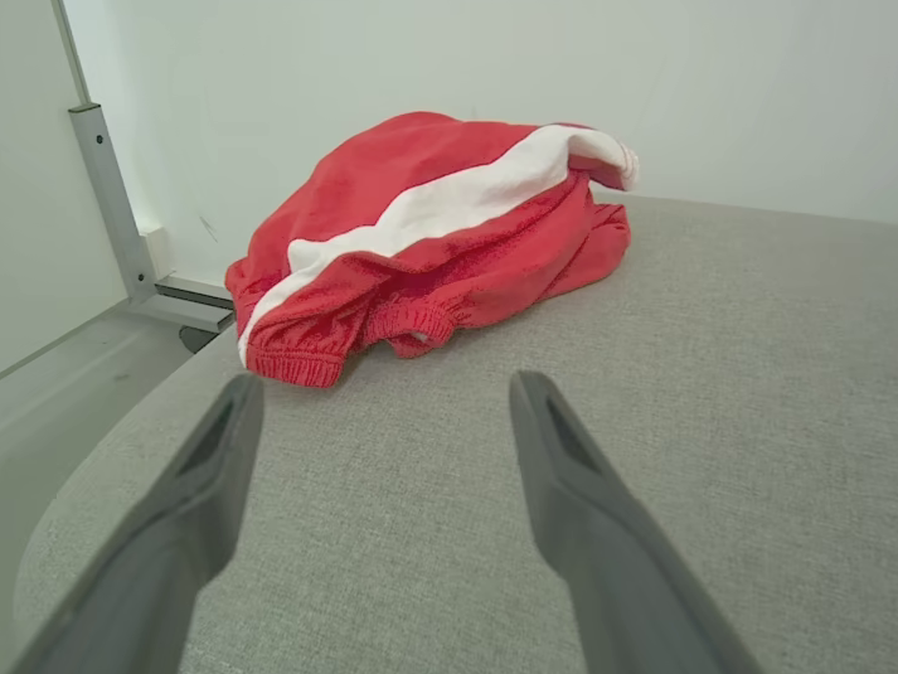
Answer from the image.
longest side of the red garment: 24.8 cm
